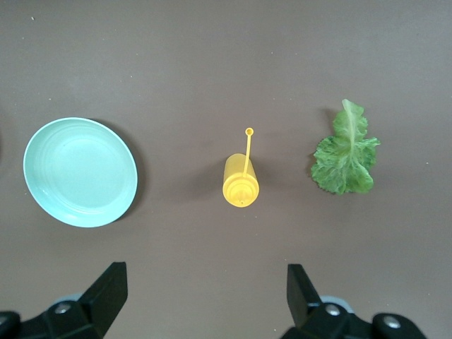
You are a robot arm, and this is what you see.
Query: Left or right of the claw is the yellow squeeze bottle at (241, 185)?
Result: right
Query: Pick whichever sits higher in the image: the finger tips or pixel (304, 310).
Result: the finger tips
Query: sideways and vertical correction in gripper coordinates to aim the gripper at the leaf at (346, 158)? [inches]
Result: right: 9 in, up: 2 in
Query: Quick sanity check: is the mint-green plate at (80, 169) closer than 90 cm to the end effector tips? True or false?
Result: true
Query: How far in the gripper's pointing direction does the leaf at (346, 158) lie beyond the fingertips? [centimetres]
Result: roughly 31 cm
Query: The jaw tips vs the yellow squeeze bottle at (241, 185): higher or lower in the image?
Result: lower
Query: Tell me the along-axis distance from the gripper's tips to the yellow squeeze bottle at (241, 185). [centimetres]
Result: roughly 18 cm
